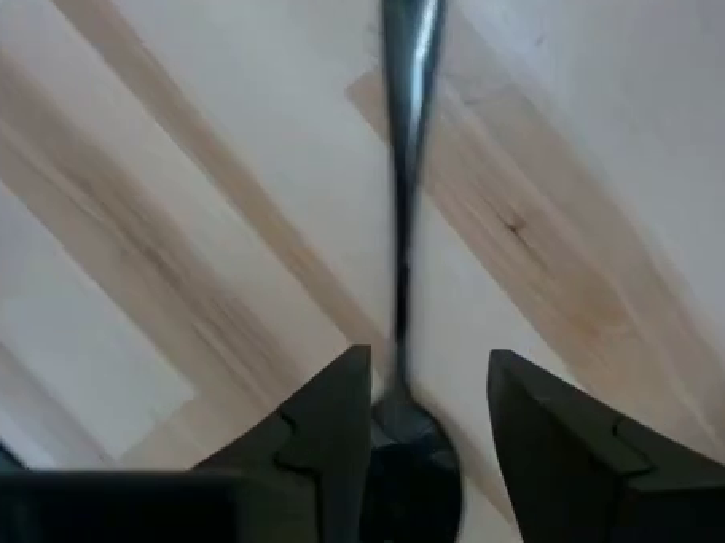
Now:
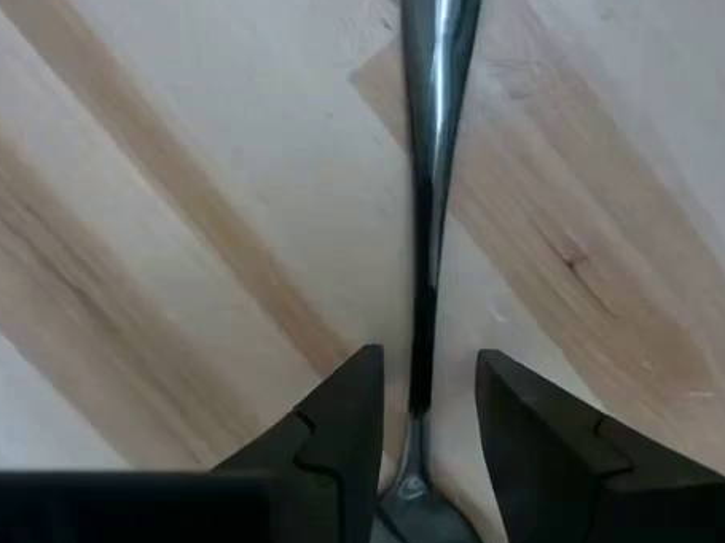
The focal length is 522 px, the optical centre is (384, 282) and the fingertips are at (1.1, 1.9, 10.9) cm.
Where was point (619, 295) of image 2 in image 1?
[551, 252]
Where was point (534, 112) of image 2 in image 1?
[484, 113]
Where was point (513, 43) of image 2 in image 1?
[467, 63]
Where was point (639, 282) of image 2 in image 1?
[568, 242]
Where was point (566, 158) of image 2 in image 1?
[509, 148]
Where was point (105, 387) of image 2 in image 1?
[172, 325]
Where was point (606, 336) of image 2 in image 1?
[542, 283]
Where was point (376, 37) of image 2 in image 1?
[365, 62]
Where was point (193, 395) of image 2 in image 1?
[236, 329]
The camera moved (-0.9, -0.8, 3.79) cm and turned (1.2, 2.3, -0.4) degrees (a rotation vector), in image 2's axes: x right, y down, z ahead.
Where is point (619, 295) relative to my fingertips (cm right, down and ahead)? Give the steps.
Same point in image 1: (551, 252)
Lens distortion: small
With the camera's turn undone = (551, 252) rotated by (-1.2, -2.3, 0.4) degrees = (528, 264)
Parallax in x = 528 - 619 = -91 px
Pixels from centre = 528 - 384 = 144 px
Depth = (focal length * move right - pixels from centre * move ahead) / parallax = (522 * (-0.9) - 144 * 3.79) / (-91) = (-469.8 - 545.76) / (-91) = -1015.56 / (-91) = 11.2 cm
Right of the camera = (x - centre x) * depth / focal length = (619 - 384) * 11.2 / 522 = 5.0 cm
Down from the camera = (y - centre y) * depth / focal length = (295 - 282) * 11.2 / 522 = 0.3 cm
From the fingertips = (right, down, depth) - fingertips = (5.0, 0.3, 11.2) - (1.1, 1.9, 10.9) = (3.9, -1.6, 0.3) cm
Between the fingers? maybe
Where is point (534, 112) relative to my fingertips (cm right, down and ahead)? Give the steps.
Same point in image 1: (484, 113)
Lens distortion: small
With the camera's turn undone = (484, 113) rotated by (-1.2, -2.3, 0.4) degrees = (463, 127)
Parallax in x = 463 - 534 = -71 px
Pixels from centre = 463 - 384 = 79 px
Depth = (focal length * move right - pixels from centre * move ahead) / parallax = (522 * (-0.9) - 79 * 3.79) / (-71) = (-469.8 - 299.41) / (-71) = -769.21 / (-71) = 10.8 cm
Right of the camera = (x - centre x) * depth / focal length = (534 - 384) * 10.8 / 522 = 3.1 cm
Down from the camera = (y - centre y) * depth / focal length = (112 - 282) * 10.8 / 522 = -3.5 cm
From the fingertips = (right, down, depth) - fingertips = (3.1, -3.5, 10.8) - (1.1, 1.9, 10.9) = (2.0, -5.4, -0.1) cm
Between the fingers? no
